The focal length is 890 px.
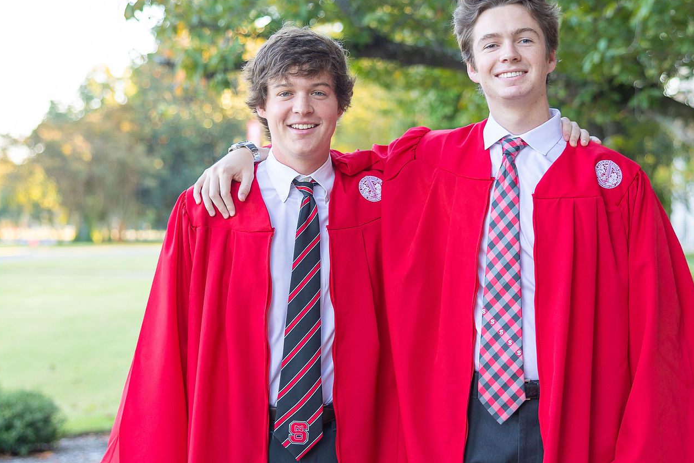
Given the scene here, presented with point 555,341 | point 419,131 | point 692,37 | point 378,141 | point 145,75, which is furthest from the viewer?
point 145,75

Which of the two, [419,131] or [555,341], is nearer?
[555,341]

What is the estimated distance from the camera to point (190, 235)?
2.70 m

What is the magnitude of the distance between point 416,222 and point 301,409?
2.14 feet

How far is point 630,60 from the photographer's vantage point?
655 cm

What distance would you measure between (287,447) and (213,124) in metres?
39.1

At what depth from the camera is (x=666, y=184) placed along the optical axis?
1640 cm

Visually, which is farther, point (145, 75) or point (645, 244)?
point (145, 75)

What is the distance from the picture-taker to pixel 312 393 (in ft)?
8.37

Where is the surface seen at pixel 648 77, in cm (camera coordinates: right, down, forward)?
(254, -130, 733)

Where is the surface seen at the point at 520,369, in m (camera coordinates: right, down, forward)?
(0.48, 0.38, 2.44)

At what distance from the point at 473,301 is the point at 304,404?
56 cm

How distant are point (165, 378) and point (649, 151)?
1312 centimetres

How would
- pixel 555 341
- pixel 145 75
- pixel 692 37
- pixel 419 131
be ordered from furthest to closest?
pixel 145 75 → pixel 692 37 → pixel 419 131 → pixel 555 341

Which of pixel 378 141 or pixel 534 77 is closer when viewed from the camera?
pixel 534 77

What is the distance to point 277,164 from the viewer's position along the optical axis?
2.73 metres

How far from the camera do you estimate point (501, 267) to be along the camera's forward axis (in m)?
2.48

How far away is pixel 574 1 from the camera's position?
684cm

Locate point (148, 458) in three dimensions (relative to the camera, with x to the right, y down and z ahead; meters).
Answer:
(-0.58, 0.66, 2.64)

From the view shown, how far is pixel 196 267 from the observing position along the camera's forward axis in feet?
8.72

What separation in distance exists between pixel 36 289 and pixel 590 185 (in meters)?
22.9

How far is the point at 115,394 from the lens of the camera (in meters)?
10.9

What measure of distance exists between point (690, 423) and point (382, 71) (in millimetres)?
6993
